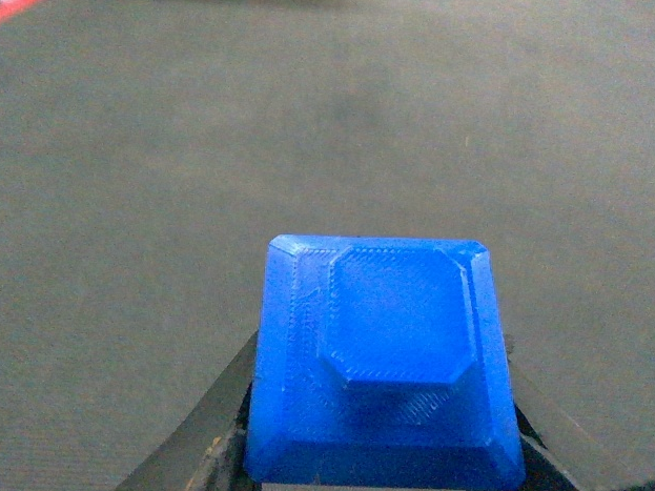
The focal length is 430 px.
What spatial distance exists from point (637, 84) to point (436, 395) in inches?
31.89

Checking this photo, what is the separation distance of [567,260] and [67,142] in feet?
1.612

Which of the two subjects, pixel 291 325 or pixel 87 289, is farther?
pixel 87 289

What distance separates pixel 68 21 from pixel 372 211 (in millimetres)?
655

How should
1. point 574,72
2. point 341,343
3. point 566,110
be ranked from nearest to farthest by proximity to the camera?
point 341,343, point 566,110, point 574,72

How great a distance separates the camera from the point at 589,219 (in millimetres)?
395

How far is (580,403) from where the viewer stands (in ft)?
0.844

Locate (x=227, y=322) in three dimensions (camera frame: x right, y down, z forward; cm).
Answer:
(-6.7, 5.2, 28.7)

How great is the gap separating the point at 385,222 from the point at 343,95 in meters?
0.258

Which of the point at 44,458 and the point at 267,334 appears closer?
the point at 267,334

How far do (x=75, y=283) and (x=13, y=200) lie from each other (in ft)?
0.426

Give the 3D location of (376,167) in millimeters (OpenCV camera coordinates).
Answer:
(51, -80, 440)

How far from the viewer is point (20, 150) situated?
1.397 ft

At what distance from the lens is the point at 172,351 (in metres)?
0.269

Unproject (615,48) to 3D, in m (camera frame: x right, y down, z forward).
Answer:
(0.536, -0.367, 0.788)

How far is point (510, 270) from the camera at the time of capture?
1.107 feet

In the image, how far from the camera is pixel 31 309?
0.287 m

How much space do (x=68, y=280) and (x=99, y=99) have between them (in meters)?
0.303

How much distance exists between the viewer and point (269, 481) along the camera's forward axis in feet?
0.206

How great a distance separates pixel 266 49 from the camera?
662 mm

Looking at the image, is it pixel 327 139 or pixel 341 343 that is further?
pixel 327 139

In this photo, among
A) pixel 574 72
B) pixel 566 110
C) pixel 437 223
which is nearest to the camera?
pixel 437 223

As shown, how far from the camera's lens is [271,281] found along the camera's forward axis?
0.074 metres
